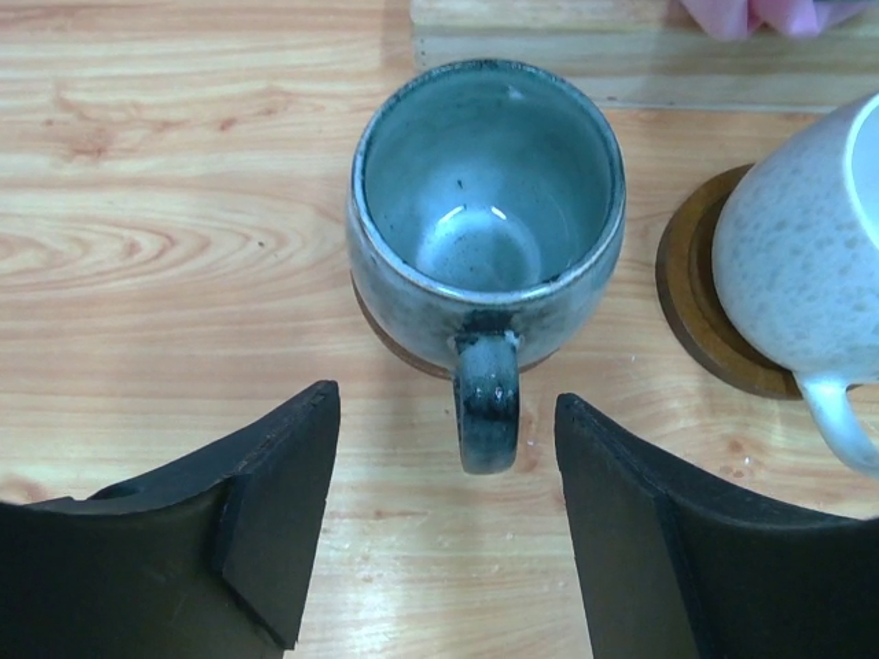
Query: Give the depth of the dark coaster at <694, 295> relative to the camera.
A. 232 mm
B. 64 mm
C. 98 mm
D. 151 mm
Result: A
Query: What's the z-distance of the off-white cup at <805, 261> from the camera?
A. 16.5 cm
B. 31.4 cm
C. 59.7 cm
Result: A
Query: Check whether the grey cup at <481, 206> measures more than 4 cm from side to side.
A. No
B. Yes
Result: B
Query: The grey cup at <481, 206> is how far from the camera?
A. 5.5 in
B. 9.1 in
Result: B
